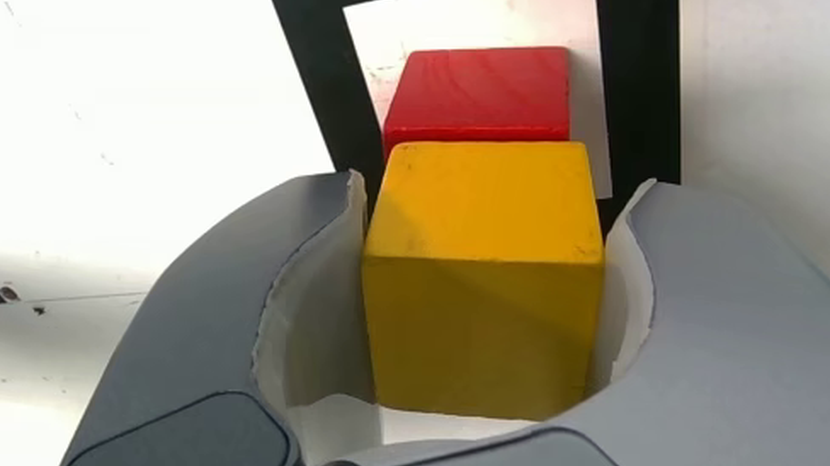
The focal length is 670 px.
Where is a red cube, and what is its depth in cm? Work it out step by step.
Location: (478, 97)
Edges: (390, 105), (569, 88)
Size in pixels = √((569 − 390)² + (105 − 88)²) = 180 px
True size ≈ 4.0 cm
Distance = focal length × true size ÷ size in pixels = 670 × 4.0 ÷ 180 = 14.9 cm
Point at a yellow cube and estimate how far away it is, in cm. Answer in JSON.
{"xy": [482, 276], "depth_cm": 10.8}
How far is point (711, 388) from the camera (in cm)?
6.5
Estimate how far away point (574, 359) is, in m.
0.112
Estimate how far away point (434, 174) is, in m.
0.124
